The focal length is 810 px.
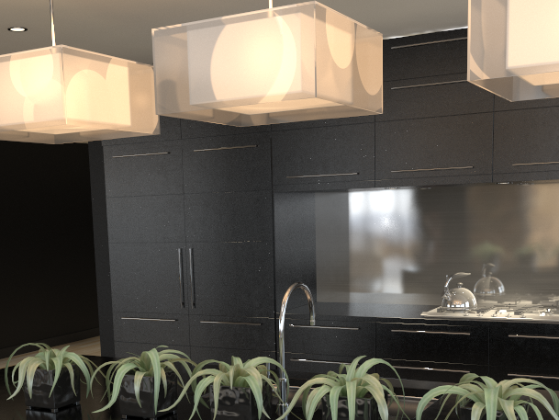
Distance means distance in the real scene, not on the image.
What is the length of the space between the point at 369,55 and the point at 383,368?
2938mm

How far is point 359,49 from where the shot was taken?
8.64 ft

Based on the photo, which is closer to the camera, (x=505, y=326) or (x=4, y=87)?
(x=4, y=87)

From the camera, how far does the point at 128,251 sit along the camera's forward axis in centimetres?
609

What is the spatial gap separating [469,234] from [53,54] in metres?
3.61

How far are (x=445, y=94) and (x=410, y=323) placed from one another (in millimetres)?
1385

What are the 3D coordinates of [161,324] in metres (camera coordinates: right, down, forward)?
(-0.88, 0.85, 5.97)

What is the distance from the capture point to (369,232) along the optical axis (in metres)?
5.97

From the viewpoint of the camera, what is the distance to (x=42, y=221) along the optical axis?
1064 centimetres

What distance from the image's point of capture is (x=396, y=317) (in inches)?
204

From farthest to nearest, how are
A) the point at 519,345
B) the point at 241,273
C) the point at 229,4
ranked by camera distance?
the point at 241,273, the point at 519,345, the point at 229,4

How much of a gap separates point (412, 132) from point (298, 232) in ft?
3.92

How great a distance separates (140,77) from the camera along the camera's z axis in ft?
10.3

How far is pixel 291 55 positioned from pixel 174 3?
190 centimetres

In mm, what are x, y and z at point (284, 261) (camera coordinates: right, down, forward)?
(32, 357, 5677)

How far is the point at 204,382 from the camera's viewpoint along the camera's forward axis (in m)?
2.41

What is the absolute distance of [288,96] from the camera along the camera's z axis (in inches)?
93.5

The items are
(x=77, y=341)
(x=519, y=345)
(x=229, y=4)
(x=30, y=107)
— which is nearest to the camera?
(x=30, y=107)

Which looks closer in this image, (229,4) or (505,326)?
(229,4)

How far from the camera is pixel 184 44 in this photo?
8.29 ft

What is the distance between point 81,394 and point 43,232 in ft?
26.4

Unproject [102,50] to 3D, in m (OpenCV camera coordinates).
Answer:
(-1.09, -0.97, 5.14)

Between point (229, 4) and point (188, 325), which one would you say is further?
point (188, 325)
